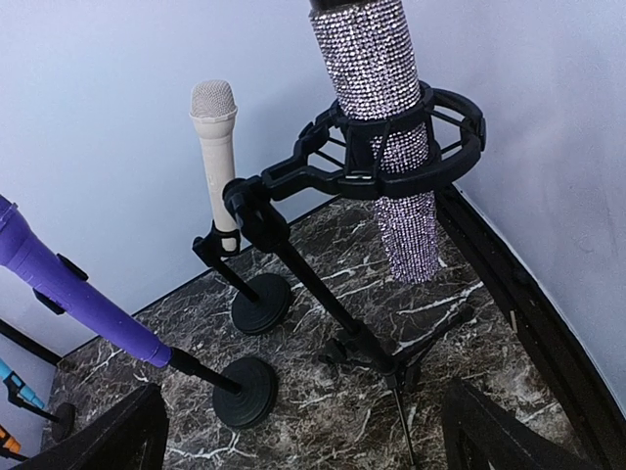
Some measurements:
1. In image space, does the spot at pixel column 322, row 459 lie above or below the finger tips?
Below.
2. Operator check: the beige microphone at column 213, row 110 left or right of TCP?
Left.
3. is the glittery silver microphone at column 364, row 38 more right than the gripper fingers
Yes.
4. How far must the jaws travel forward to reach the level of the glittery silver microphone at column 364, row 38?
About 3.0 in.
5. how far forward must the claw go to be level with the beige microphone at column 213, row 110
About 10.3 in.
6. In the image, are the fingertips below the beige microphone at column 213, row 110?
Yes.
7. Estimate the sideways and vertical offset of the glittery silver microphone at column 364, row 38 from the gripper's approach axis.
0.9 in right and 4.2 in up.
